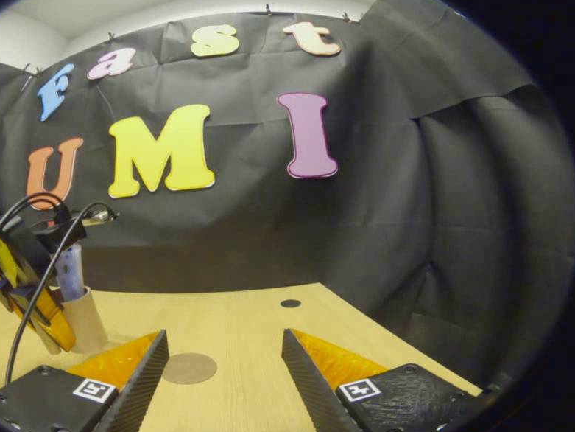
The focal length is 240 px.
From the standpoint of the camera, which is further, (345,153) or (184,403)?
(345,153)

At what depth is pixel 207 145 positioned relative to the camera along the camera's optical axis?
659mm

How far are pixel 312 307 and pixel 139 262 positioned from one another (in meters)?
0.53

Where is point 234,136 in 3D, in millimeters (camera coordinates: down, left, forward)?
(-274, 149, 669)

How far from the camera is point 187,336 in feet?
1.22

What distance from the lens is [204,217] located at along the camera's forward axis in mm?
649

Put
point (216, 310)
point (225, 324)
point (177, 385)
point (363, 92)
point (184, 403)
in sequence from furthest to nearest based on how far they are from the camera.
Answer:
point (363, 92) > point (216, 310) > point (225, 324) > point (177, 385) > point (184, 403)

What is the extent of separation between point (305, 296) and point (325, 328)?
19.7cm

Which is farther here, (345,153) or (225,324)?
(345,153)

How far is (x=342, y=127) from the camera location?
2.305 ft

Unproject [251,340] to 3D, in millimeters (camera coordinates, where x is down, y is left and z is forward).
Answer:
(259, 54, 379)

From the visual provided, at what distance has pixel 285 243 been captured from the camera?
0.70 metres

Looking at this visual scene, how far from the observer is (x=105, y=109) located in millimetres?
596

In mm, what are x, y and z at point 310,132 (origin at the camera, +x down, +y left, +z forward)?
(-284, -81, 679)

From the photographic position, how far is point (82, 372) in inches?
2.09

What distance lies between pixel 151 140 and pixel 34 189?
1.812ft

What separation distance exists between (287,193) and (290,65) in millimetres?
553

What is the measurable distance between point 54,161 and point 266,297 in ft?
3.11

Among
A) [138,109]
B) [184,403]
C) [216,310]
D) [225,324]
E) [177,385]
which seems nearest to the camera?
[184,403]

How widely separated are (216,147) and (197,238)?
0.32 m

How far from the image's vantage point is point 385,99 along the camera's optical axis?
71.4 centimetres

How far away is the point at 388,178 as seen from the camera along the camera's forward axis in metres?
0.72

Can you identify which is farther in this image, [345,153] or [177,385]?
[345,153]
